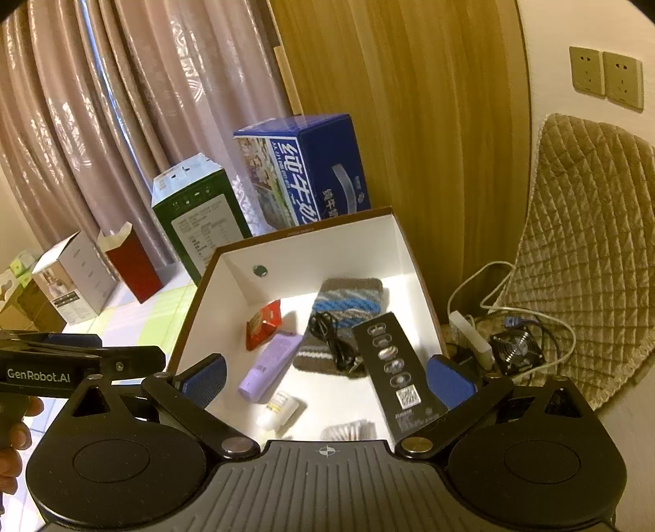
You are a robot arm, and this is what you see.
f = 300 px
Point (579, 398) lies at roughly 6.0 cm from the camera.
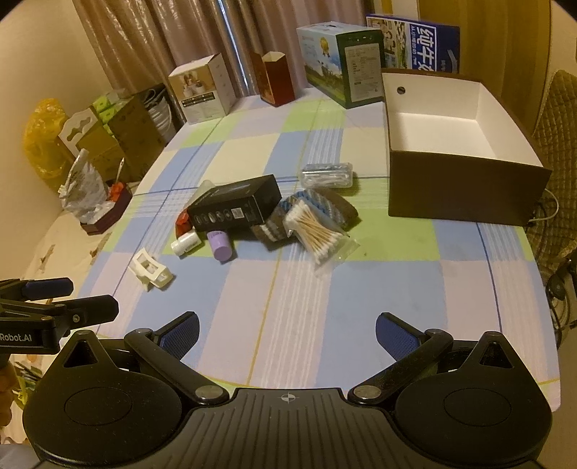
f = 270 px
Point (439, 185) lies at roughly 30.2 cm from the camera.
